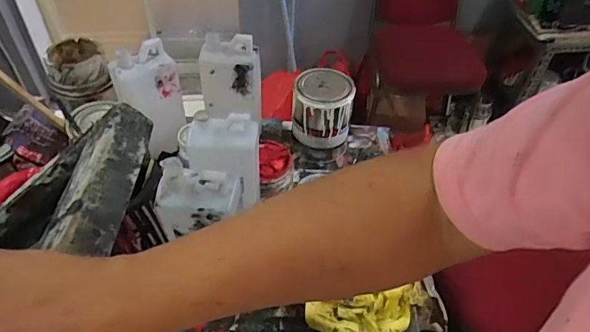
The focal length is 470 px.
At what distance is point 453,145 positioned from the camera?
0.319m

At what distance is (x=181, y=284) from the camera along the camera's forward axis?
0.274 meters

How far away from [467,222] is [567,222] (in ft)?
0.193

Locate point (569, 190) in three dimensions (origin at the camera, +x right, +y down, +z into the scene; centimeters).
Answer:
(15.6, 1.4, 26.4)

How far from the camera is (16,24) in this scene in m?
2.117

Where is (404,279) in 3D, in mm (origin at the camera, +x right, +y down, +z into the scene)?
(79, 82, 335)

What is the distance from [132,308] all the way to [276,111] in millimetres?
1575

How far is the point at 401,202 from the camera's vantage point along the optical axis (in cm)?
31.1

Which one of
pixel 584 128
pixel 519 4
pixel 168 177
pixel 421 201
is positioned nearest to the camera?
pixel 584 128

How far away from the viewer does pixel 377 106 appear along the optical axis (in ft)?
6.780

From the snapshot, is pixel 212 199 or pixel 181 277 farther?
pixel 212 199

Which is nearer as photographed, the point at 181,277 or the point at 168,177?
the point at 181,277

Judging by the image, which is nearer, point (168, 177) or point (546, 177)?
point (546, 177)

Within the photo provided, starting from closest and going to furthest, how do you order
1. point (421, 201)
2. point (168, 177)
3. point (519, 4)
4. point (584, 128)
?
point (584, 128)
point (421, 201)
point (168, 177)
point (519, 4)

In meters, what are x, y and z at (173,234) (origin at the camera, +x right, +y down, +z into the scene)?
(-0.156, 0.088, 0.600)

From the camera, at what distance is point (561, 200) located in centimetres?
26.8

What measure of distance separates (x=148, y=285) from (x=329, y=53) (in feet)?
6.752

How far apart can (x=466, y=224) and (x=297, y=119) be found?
56.3 cm

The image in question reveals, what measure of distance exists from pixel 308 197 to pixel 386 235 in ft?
0.189

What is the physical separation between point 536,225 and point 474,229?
0.125ft

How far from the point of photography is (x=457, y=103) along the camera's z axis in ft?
7.536

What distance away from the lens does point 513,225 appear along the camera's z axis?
0.293m

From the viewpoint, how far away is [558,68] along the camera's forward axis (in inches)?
79.46
